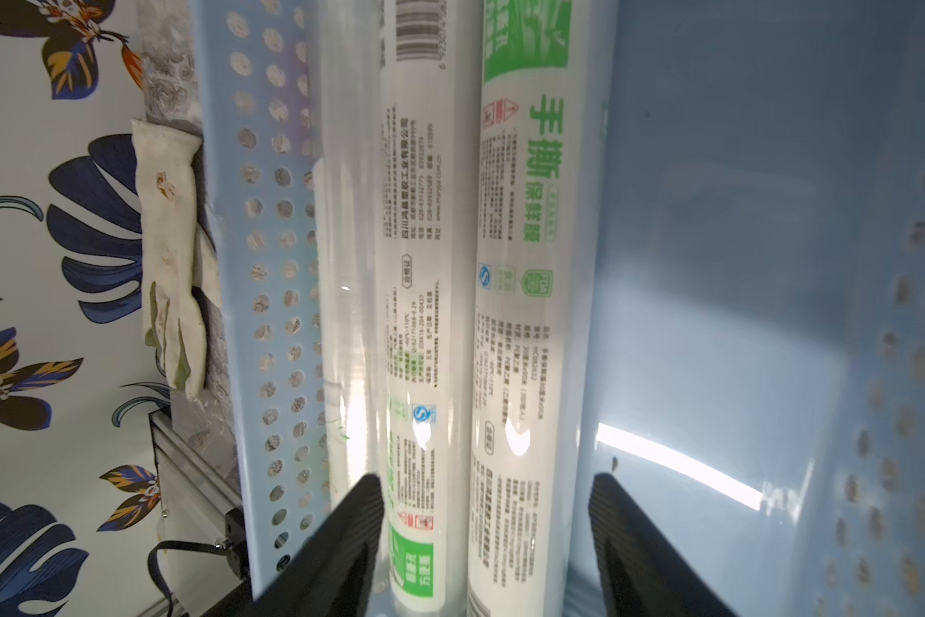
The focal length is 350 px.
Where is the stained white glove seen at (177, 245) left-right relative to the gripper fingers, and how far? left by 30.2 cm
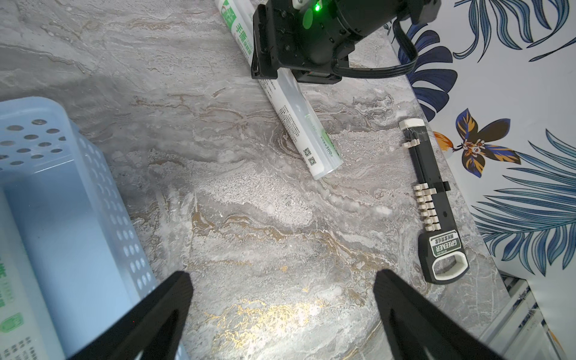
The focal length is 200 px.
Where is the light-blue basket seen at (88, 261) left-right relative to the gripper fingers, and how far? left by 19.7 cm
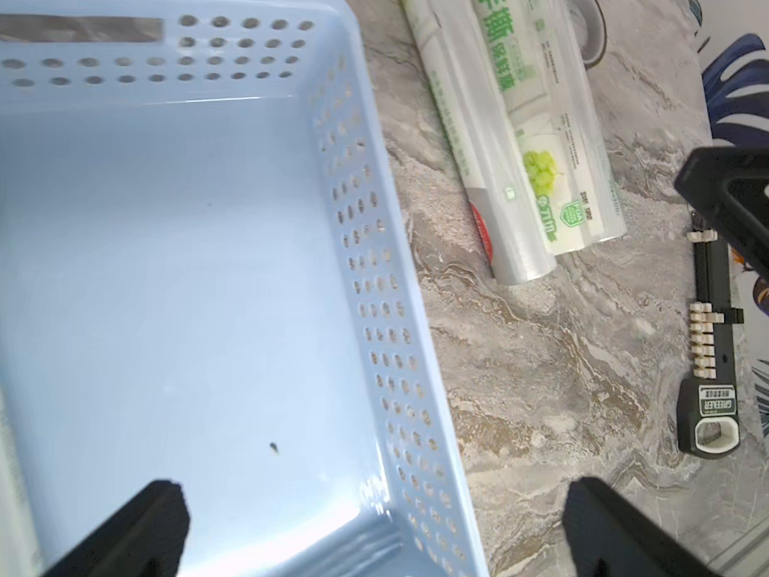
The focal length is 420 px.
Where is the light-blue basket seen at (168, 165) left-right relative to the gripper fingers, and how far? left by 12.2 cm
